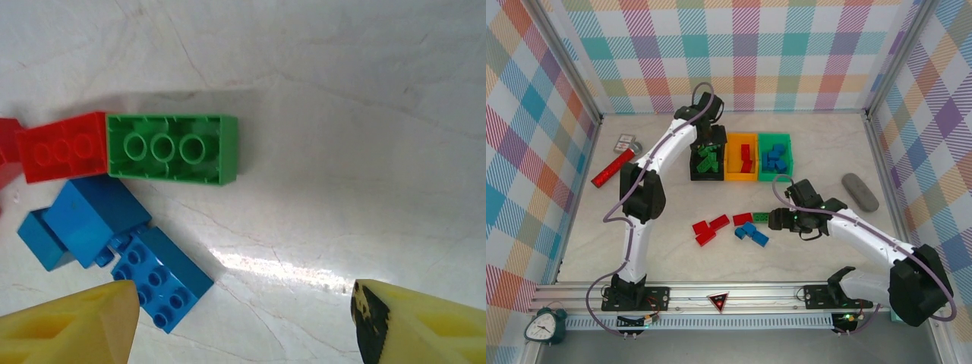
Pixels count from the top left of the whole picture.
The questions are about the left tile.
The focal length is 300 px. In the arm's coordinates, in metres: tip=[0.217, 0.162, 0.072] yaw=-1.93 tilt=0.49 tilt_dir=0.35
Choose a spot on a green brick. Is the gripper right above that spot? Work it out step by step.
Green brick: at (173, 148)
Spot straight below the gripper: (283, 241)
Error right in the picture ≈ -0.048 m
Error up in the picture ≈ 0.047 m
Picture right, in the arm's axes = (cos(yaw), sin(yaw)) = (cos(-1.93), sin(-1.93)) = (-0.352, -0.936)
Picture up, in the arm's axes = (-sin(yaw), cos(yaw)) = (0.936, -0.352)
Move = error right × picture right + error up × picture up = -0.048 × (-0.352, -0.936) + 0.047 × (0.936, -0.352) = (0.061, 0.028) m
Target = tip + move = (0.217, 0.162) + (0.061, 0.028) = (0.278, 0.190) m
Length of the move = √(0.061² + 0.028²) = 0.067 m
Lined up (within 0.02 m)? 0.067 ≥ 0.02, so no
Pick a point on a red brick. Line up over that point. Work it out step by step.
Red brick: at (63, 146)
Spot straight below the gripper: (283, 241)
Error right in the picture ≈ -0.120 m
Error up in the picture ≈ 0.050 m
Picture right, in the arm's axes = (cos(yaw), sin(yaw)) = (cos(-1.93), sin(-1.93)) = (-0.352, -0.936)
Picture up, in the arm's axes = (-sin(yaw), cos(yaw)) = (0.936, -0.352)
Move = error right × picture right + error up × picture up = -0.120 × (-0.352, -0.936) + 0.050 × (0.936, -0.352) = (0.089, 0.095) m
Target = tip + move = (0.217, 0.162) + (0.089, 0.095) = (0.306, 0.257) m
Length of the move = √(0.089² + 0.095²) = 0.130 m
Lined up before moving (within 0.02 m)? 0.130 ≥ 0.02, so no
